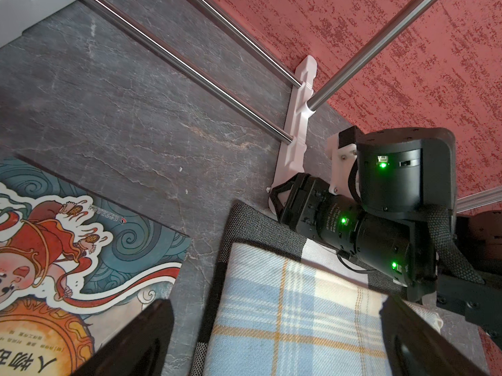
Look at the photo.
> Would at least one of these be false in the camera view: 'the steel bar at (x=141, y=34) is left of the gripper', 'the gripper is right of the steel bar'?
No.
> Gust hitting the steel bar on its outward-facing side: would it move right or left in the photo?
Right.
